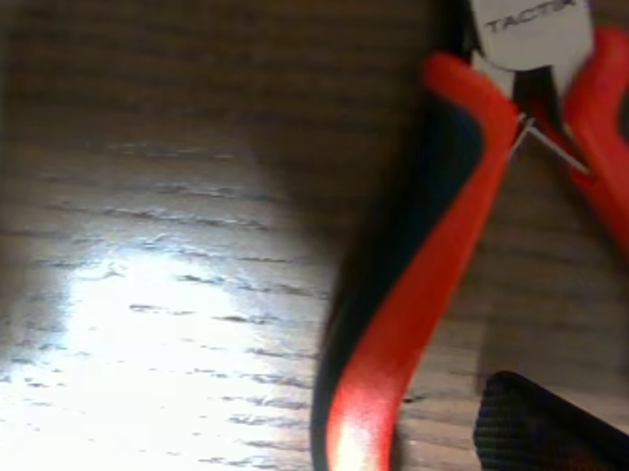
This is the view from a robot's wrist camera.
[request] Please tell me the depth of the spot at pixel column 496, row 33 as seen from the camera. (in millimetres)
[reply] Roughly 80 mm.
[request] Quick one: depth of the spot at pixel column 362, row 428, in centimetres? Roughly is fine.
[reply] The spot at pixel column 362, row 428 sits about 10 cm away.
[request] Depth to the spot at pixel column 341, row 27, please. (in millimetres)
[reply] Somewhere near 85 mm.
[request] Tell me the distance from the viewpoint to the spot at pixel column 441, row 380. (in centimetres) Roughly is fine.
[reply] 11 cm, roughly.
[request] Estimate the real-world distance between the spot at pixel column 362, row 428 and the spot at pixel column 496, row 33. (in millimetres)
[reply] Approximately 58 mm.
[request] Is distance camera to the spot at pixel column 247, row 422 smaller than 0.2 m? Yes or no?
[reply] yes
